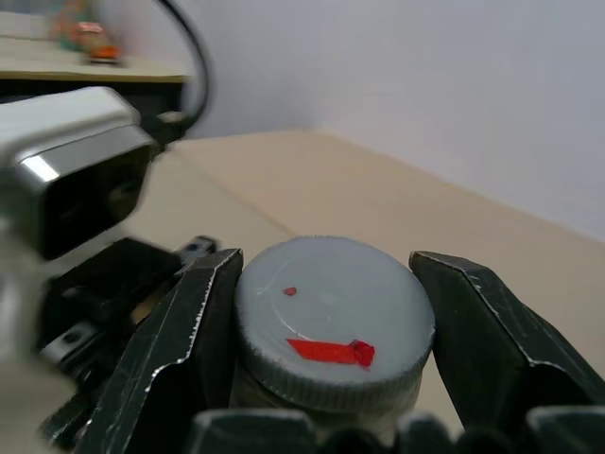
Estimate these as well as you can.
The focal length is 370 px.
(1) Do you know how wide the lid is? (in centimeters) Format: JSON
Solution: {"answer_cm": 4.2}
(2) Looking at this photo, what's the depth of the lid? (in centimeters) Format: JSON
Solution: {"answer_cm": 8.0}
